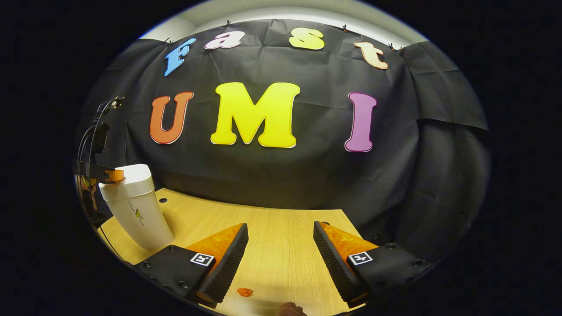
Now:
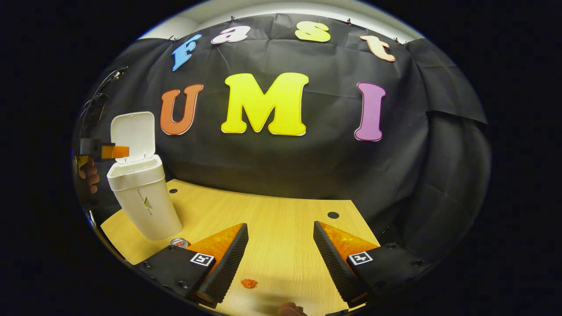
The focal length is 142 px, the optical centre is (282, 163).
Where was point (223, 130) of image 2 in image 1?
[212, 141]
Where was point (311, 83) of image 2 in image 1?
[302, 93]
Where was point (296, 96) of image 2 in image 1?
[287, 107]
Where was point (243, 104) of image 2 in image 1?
[233, 115]
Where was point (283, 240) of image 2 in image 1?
[275, 251]
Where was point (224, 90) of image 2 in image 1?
[214, 99]
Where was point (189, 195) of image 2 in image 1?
[179, 204]
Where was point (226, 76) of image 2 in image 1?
[217, 84]
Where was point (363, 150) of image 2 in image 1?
[353, 161]
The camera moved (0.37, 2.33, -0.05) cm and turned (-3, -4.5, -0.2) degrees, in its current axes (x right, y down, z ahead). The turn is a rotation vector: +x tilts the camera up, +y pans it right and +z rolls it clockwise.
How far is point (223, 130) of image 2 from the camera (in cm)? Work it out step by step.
Same point in image 1: (212, 141)
Lens distortion: too large to triangulate
Depth ≈ 56.7 cm
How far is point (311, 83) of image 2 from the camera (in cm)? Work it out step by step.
Same point in image 1: (302, 93)
Lens distortion: too large to triangulate
Depth ≈ 47.7 cm
